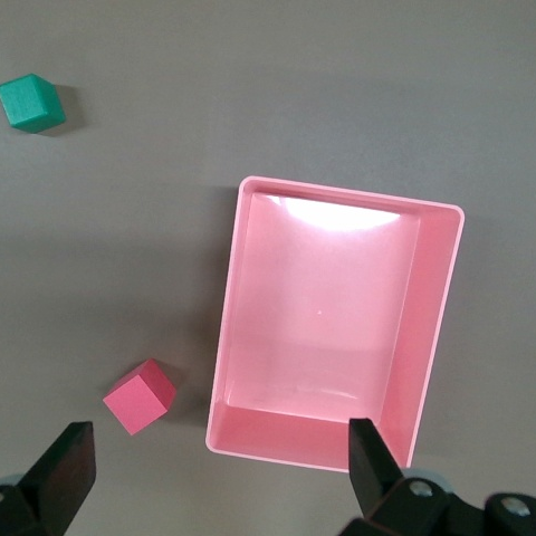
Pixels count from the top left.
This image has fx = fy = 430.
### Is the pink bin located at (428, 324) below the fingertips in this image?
No

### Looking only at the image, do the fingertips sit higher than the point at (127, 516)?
Yes

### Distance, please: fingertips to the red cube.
408 millimeters

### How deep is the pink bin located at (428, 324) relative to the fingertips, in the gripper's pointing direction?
325 millimeters

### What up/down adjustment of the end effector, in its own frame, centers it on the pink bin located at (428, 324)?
Down: 41 millimeters

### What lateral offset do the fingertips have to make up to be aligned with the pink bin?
Right: 217 millimeters

